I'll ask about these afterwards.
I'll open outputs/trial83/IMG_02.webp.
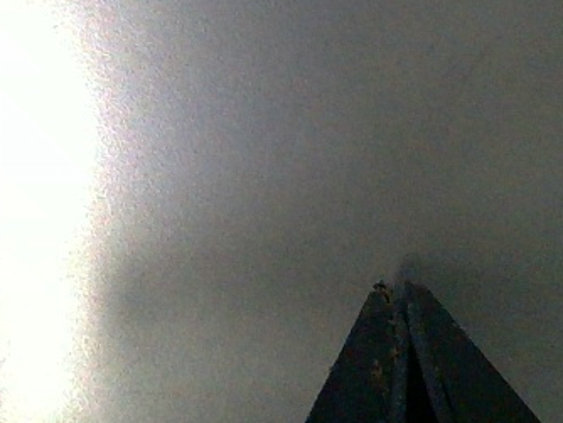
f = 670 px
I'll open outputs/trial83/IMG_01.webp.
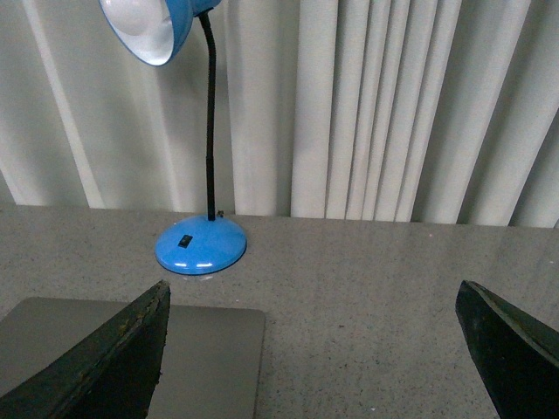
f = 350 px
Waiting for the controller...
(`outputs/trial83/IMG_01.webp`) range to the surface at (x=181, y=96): 0.539 metres.
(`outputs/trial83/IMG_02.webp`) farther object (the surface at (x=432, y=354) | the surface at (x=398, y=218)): The surface at (x=398, y=218).
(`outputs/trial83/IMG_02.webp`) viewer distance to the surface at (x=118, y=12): 0.098 metres.
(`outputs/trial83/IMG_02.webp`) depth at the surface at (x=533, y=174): 0.103 metres.
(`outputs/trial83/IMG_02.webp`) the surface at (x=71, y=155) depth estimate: 0.103 metres.
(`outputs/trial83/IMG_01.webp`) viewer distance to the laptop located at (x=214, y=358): 0.368 metres.
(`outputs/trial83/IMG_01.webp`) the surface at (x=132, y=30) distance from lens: 0.355 metres.
